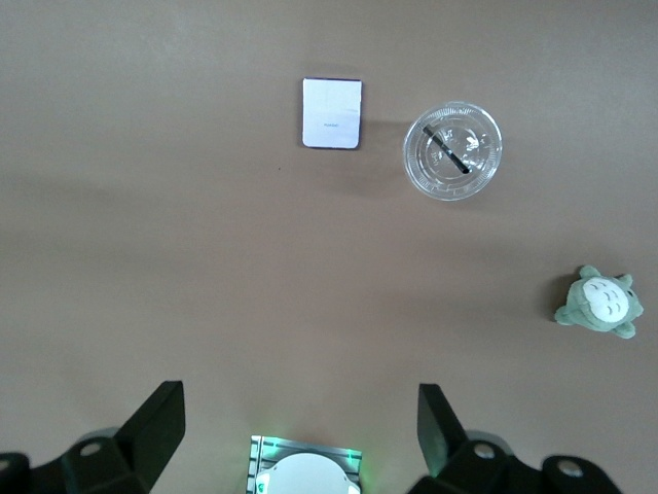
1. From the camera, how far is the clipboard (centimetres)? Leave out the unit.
not in the image
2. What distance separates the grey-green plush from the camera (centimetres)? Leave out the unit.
52.4
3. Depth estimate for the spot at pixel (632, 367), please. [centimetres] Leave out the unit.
62.8
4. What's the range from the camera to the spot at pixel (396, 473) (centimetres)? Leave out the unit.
71.5
